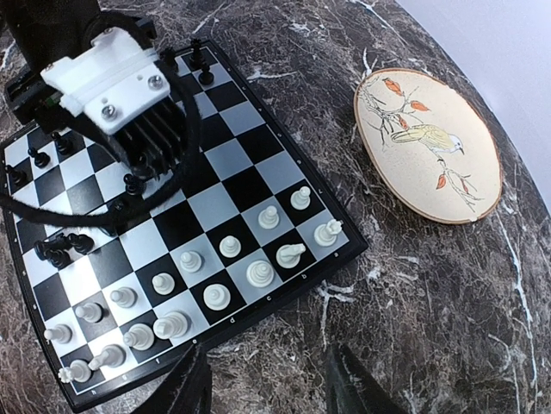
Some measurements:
How far off is the black pawn at (40, 157) from the fingertips in each gripper direction, in meters? Answer in JSON. Use signs: + is right and down and forward.

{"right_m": -0.215, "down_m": -0.035, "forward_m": 0.156}

gripper pushed 0.4 metres where it points... still short of the oval beige plate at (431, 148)? Answer in JSON.

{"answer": false}

For the fingers to point straight at the oval beige plate, how much horizontal and vertical travel is needed, in meters? Answer in JSON. Count right and down as positive.

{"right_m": 0.179, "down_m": -0.022}

